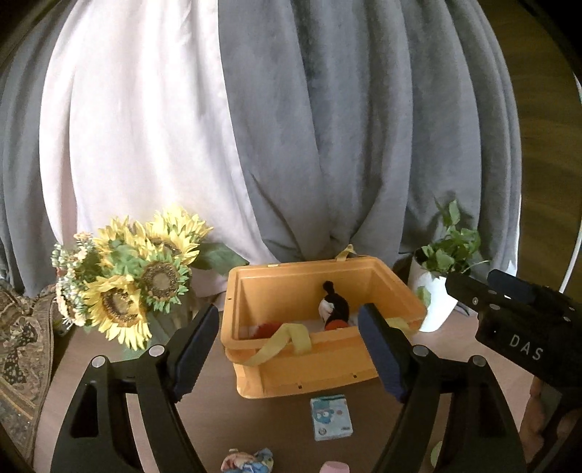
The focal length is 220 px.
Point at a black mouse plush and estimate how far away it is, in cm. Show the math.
Location: (336, 305)
Opposite edges: (318, 307), (347, 302)
Size in pixels = sqrt((347 - 318)^2 + (307 - 302)^2) = 29 px
True size ≈ 5.2 cm
Distance from the camera = focal length * true size / size in pixels = 220 * 5.2 / 29 = 39.4 cm
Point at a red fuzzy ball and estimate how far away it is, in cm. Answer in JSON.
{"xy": [267, 329], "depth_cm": 34.9}
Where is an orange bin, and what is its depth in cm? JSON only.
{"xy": [305, 378], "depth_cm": 29.8}
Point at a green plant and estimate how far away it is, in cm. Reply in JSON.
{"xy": [438, 291], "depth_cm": 34.1}
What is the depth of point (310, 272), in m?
0.407
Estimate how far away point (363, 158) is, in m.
0.427
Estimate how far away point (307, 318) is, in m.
0.446
